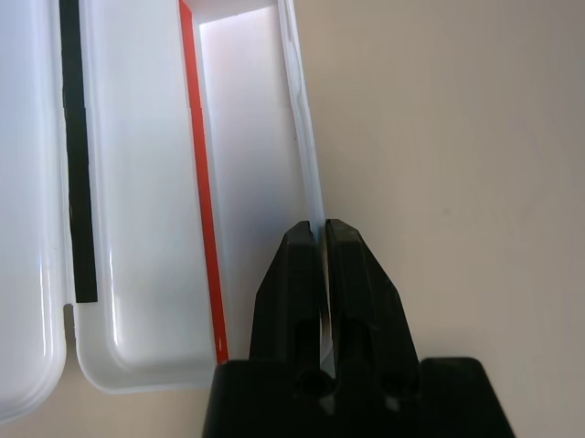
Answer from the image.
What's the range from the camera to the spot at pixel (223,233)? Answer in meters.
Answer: 0.130
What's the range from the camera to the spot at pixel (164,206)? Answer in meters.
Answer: 0.132
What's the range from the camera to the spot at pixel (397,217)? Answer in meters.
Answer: 0.135
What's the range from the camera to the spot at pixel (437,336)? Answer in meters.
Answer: 0.128
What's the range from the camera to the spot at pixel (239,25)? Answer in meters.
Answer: 0.139
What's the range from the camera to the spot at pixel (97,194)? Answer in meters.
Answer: 0.133
